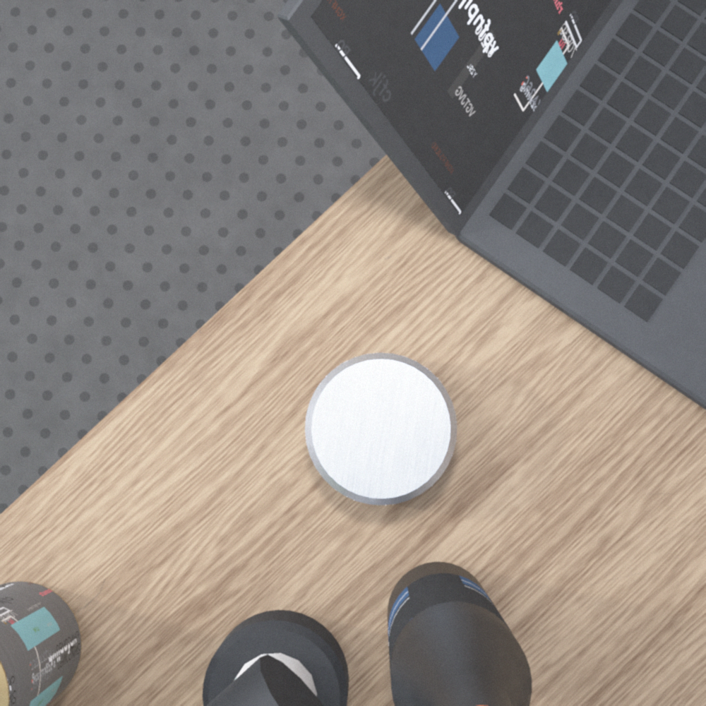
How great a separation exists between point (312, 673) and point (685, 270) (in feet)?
1.023

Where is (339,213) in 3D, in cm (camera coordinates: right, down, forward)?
(-0.8, -8.5, 53.2)

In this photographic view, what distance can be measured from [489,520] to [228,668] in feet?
0.555

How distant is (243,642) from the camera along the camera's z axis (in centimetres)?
47.9

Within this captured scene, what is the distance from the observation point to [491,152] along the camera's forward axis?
50.3 cm

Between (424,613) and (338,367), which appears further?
(338,367)

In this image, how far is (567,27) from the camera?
50.0 cm

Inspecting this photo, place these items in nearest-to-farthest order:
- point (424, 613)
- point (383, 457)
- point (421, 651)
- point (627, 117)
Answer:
point (421, 651) < point (424, 613) < point (383, 457) < point (627, 117)

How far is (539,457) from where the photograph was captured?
0.517 meters

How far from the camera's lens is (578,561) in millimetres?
512

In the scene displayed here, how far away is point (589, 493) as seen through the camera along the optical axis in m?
0.514

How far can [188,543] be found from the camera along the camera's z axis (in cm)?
51.8

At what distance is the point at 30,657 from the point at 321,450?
0.594 ft

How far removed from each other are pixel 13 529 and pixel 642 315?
39.2cm

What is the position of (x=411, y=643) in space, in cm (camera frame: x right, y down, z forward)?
(2.5, 12.3, 37.1)

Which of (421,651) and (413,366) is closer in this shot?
(421,651)

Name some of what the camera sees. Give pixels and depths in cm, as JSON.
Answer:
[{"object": "can", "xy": [380, 428], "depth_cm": 48.6}]

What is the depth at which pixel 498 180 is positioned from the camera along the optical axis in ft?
1.701
